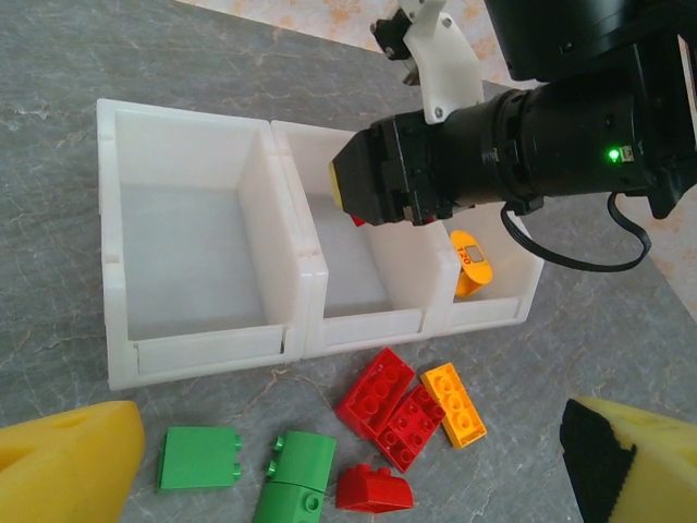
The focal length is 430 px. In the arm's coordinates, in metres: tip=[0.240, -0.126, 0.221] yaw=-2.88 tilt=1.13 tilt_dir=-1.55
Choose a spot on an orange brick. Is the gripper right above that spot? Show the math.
Orange brick: pixel (454, 406)
Spot straight below the gripper: (188, 512)
Error right in the picture ~ 0.199 m
Error up in the picture ~ 0.085 m
Picture right, in the arm's axes = (cos(yaw), sin(yaw)) = (cos(-2.88), sin(-2.88)) = (-0.966, -0.259)
Picture up, in the arm's axes = (-sin(yaw), cos(yaw)) = (0.259, -0.966)
Move = error right * picture right + error up * picture up = 0.199 * (-0.966, -0.259) + 0.085 * (0.259, -0.966) = (-0.170, -0.134) m
Target = tip + move = (0.240, -0.126) + (-0.170, -0.134) = (0.070, -0.260) m
Length of the move = sqrt((-0.170)**2 + (-0.134)**2) = 0.216 m
Lined up (within 0.02 m)? 0.216 >= 0.02, so no
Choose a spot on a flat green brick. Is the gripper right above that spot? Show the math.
Flat green brick: pixel (198, 459)
Spot straight below the gripper: (188, 512)
Error right in the picture ~ -0.004 m
Error up in the picture ~ 0.023 m
Picture right, in the arm's axes = (cos(yaw), sin(yaw)) = (cos(-2.88), sin(-2.88)) = (-0.966, -0.259)
Picture up, in the arm's axes = (-sin(yaw), cos(yaw)) = (0.259, -0.966)
Move = error right * picture right + error up * picture up = -0.004 * (-0.966, -0.259) + 0.023 * (0.259, -0.966) = (0.010, -0.021) m
Target = tip + move = (0.240, -0.126) + (0.010, -0.021) = (0.250, -0.147) m
Length of the move = sqrt(0.010**2 + (-0.021)**2) = 0.023 m
Lined up (within 0.02 m)? 0.023 >= 0.02, so no
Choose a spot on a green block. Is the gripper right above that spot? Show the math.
Green block: pixel (295, 479)
Spot straight below the gripper: (188, 512)
Error right in the picture ~ 0.055 m
Error up in the picture ~ 0.017 m
Picture right, in the arm's axes = (cos(yaw), sin(yaw)) = (cos(-2.88), sin(-2.88)) = (-0.966, -0.259)
Picture up, in the arm's axes = (-sin(yaw), cos(yaw)) = (0.259, -0.966)
Move = error right * picture right + error up * picture up = 0.055 * (-0.966, -0.259) + 0.017 * (0.259, -0.966) = (-0.049, -0.031) m
Target = tip + move = (0.240, -0.126) + (-0.049, -0.031) = (0.191, -0.157) m
Length of the move = sqrt((-0.049)**2 + (-0.031)**2) = 0.058 m
Lined up (within 0.02 m)? 0.058 >= 0.02, so no
